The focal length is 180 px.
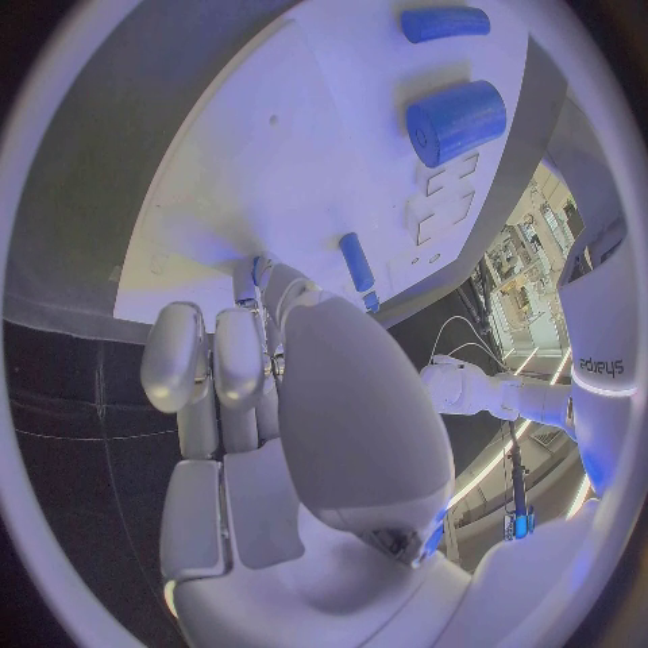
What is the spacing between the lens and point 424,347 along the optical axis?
0.700 m

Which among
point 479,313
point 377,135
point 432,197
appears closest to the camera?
point 377,135

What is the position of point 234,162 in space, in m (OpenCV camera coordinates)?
(-0.045, -0.069, 0.077)

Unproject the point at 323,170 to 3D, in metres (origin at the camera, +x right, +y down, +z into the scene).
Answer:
(0.004, -0.078, 0.100)

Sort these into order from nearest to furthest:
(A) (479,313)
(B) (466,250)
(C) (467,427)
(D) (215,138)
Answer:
(D) (215,138) → (B) (466,250) → (A) (479,313) → (C) (467,427)

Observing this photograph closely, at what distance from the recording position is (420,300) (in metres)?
0.528

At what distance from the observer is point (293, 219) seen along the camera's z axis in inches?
4.95

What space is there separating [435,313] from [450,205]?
0.683 metres

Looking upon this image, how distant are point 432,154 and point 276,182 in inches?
3.73

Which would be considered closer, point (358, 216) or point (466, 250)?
point (358, 216)

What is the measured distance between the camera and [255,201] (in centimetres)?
10.3

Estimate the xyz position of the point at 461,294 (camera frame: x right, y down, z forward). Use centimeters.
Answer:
(62.7, -10.0, 64.9)

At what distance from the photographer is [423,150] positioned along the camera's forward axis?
3.22 inches

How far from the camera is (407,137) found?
8.8 centimetres

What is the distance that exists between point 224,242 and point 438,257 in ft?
1.019

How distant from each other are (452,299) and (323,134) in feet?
2.735

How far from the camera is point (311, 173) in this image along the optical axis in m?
0.099

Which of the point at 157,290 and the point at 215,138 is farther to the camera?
the point at 157,290

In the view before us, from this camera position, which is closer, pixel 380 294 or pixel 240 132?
pixel 240 132

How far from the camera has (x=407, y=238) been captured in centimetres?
19.1

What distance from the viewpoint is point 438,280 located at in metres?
0.410

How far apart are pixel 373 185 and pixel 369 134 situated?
0.038m

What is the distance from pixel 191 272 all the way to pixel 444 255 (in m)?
0.370
